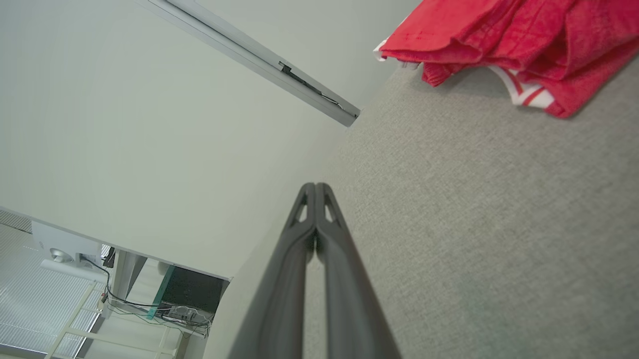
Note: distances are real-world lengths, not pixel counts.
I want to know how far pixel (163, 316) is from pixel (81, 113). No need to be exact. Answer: 194 centimetres or so.
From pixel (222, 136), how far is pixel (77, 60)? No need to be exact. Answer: Somewhere around 40 centimetres.
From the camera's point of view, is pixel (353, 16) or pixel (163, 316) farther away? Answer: It would be pixel (163, 316).
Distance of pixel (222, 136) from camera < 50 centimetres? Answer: no
